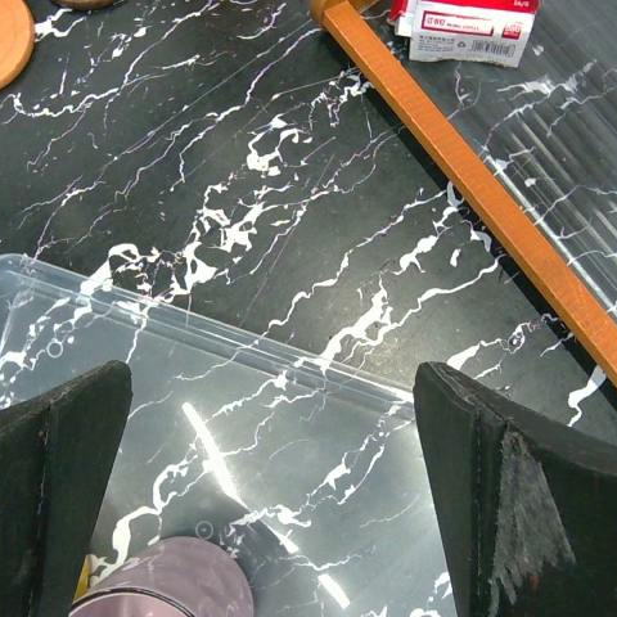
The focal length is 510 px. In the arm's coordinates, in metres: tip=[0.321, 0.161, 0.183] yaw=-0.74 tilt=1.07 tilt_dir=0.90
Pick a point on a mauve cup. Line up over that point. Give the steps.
Mauve cup: pixel (183, 577)
Where the gripper would land: (311, 390)
Error right in the image: about -0.057 m
Error up in the image: about -0.090 m
Image right, in the arm's axes = (cos(yaw), sin(yaw)) = (cos(-0.74), sin(-0.74)) = (0.738, -0.674)
Image up, in the arm's axes = (-sin(yaw), cos(yaw)) = (0.674, 0.738)
Move = error right * image right + error up * image up = -0.057 * (0.738, -0.674) + (-0.090) * (0.674, 0.738) = (-0.103, -0.028) m
New position = tip + move = (0.321, 0.161) + (-0.103, -0.028) = (0.218, 0.133) m
Length of the move = sqrt((-0.103)^2 + (-0.028)^2) = 0.107 m
Lined up before moving (within 0.02 m)? 0.107 >= 0.02, so no
